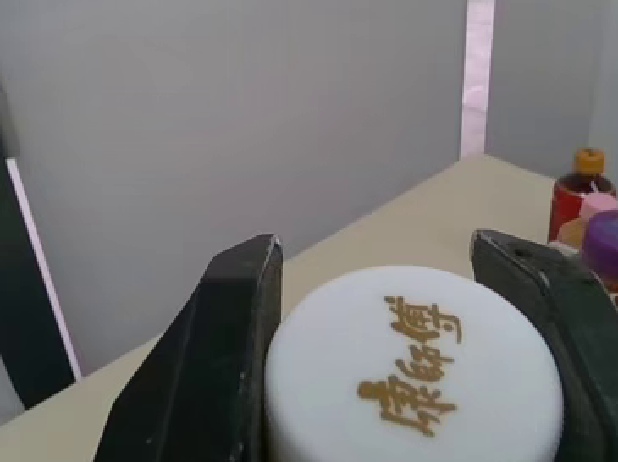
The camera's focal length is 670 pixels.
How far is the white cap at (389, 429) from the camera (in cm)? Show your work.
True size ≈ 2.8 cm
Endpoints: (270, 429), (559, 429)
Size in pixels = 559 − 270 = 289 px
Distance = focal length × true size ÷ size in pixels = 670 × 2.8 ÷ 289 = 6.5 cm
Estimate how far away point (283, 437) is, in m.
0.064
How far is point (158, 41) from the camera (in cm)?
73.1
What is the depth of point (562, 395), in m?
0.068
